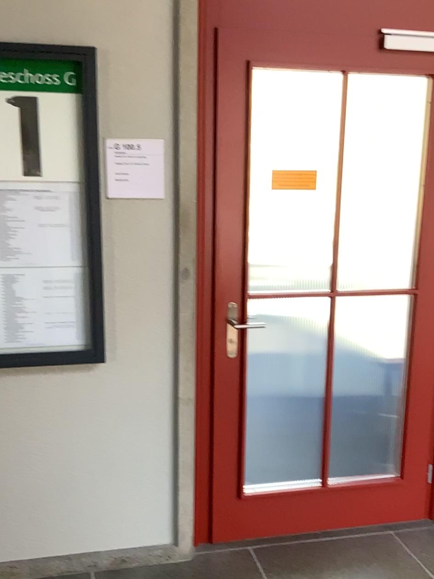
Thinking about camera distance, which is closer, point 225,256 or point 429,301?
point 225,256

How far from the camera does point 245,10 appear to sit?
9.27 ft

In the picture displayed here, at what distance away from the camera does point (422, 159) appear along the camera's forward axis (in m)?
3.10

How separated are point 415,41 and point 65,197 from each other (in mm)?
1520

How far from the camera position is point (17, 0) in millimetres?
2570

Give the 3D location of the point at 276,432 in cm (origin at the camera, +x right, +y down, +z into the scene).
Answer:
(26, 62, 314)

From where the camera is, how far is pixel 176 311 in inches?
113

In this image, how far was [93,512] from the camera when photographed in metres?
2.95

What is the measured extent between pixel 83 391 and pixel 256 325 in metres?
0.74

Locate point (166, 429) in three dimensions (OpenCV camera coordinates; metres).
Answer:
(-0.21, 0.57, 2.96)

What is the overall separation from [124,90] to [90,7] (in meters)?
0.29

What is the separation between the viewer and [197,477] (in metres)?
3.03

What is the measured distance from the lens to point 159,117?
2.75 meters

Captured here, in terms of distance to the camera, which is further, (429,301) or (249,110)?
(429,301)

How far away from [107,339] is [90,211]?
1.61 ft

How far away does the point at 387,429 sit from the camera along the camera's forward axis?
332cm

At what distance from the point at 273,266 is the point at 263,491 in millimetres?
986

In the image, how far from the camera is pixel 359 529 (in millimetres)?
3284

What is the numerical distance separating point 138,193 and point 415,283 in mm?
1289

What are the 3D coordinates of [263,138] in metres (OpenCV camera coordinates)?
(0.18, -0.59, 2.91)
